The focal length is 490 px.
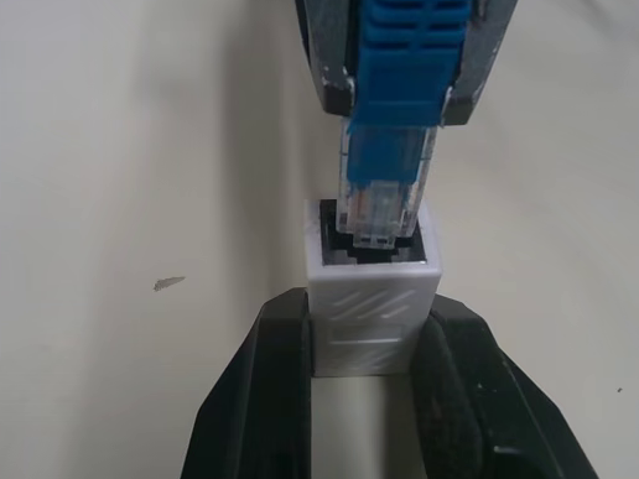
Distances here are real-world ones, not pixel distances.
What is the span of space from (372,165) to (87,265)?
73mm

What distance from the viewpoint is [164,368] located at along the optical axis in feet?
0.313

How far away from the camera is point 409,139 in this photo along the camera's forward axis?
0.216ft

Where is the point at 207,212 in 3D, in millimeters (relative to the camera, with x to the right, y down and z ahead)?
(-28, -7, 121)

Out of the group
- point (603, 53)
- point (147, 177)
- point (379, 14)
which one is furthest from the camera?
point (603, 53)

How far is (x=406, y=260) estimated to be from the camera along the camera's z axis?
7.6 cm

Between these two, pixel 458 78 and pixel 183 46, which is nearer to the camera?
pixel 458 78

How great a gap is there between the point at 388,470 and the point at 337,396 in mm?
16

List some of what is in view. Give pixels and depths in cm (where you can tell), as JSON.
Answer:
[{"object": "cable", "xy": [401, 36]}, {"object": "coupler", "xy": [374, 298], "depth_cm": 7.8}]

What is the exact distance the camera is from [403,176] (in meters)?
0.069

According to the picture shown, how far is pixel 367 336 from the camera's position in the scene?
8.5 cm

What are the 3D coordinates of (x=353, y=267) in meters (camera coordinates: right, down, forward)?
(0.005, 0.004, 0.075)

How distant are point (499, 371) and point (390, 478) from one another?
3.1 cm

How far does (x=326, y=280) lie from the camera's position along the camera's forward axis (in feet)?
0.247

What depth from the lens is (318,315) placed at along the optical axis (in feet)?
0.265

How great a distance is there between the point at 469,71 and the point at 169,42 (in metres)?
0.136

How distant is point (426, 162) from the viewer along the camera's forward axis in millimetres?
68

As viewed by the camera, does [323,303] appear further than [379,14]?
Yes
